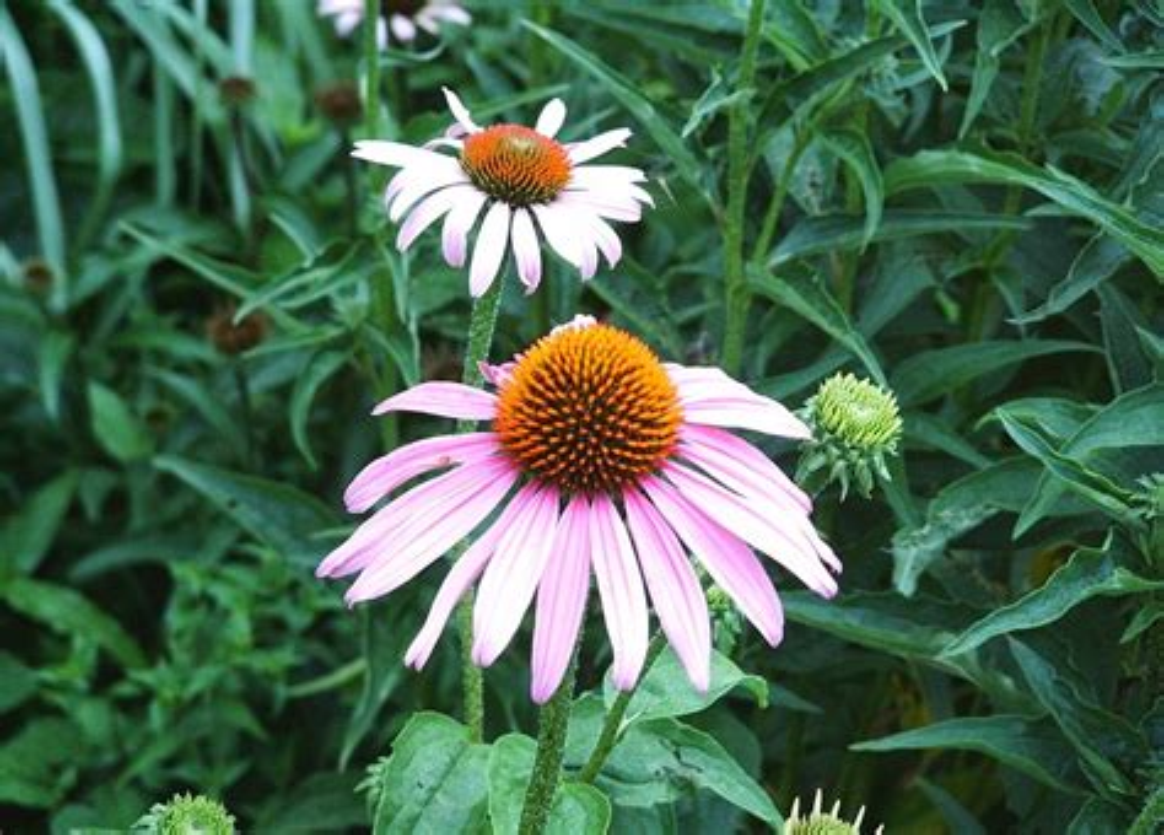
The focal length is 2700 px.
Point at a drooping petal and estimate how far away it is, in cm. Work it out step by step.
Position in the image: (561, 600)
Endpoints: (541, 703), (580, 497)
Size in pixels = sqrt((580 - 541)^2 + (703 - 497)^2) = 210 px
True size: about 3.9 cm
Distance from the camera = focal length * true size / size in pixels = 2700 * 3.9 / 210 = 50.1 cm
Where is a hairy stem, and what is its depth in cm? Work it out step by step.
Position in the image: (617, 718)
Endpoints: (583, 782), (661, 634)
Size in pixels = sqrt((661 - 583)^2 + (782 - 634)^2) = 167 px
True size: about 3.5 cm
Distance from the camera = focal length * true size / size in pixels = 2700 * 3.5 / 167 = 56.6 cm
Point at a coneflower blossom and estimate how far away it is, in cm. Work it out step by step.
Position in the image: (588, 504)
Endpoints: (352, 509), (809, 499)
Size in pixels = sqrt((809 - 352)^2 + (509 - 499)^2) = 457 px
True size: about 8.8 cm
Distance from the camera = focal length * true size / size in pixels = 2700 * 8.8 / 457 = 52.0 cm
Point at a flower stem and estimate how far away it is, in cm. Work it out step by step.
Position in the image: (467, 605)
Endpoints: (472, 737), (502, 276)
Size in pixels = sqrt((502 - 472)^2 + (737 - 276)^2) = 462 px
True size: about 10.2 cm
Distance from the camera = focal length * true size / size in pixels = 2700 * 10.2 / 462 = 59.6 cm
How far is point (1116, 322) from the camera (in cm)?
70.5
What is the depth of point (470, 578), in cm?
50.4
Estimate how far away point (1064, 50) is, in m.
0.771
